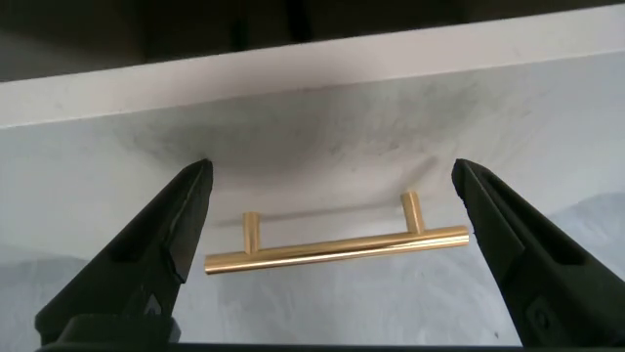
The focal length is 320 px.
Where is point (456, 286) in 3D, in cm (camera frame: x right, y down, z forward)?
(27.2, 20.6, 59.6)

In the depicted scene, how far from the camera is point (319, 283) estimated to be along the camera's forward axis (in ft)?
1.974

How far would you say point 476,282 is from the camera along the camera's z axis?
59.8 centimetres

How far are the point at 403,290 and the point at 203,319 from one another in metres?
0.374

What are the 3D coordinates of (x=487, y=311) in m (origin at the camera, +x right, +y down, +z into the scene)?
(0.320, 0.246, 0.576)

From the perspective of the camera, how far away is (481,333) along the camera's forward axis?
0.561 meters

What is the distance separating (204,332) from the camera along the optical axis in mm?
584

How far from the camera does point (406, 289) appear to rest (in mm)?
598

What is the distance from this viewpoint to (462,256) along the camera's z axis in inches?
24.32

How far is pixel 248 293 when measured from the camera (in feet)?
1.908

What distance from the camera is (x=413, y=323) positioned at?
573mm

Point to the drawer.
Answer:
(341, 127)
